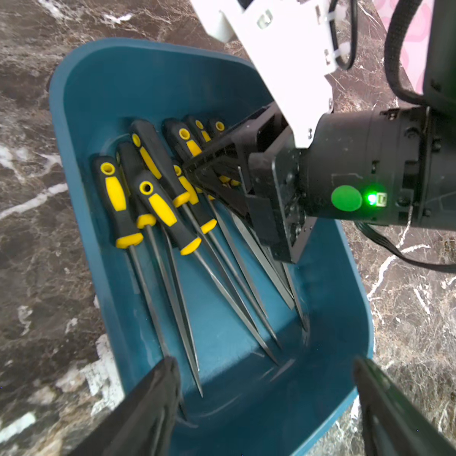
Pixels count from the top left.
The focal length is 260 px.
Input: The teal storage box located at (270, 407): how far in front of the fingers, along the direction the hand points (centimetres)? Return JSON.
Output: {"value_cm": 4.5}
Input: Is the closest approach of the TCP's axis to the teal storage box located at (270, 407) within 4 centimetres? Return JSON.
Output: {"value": false}
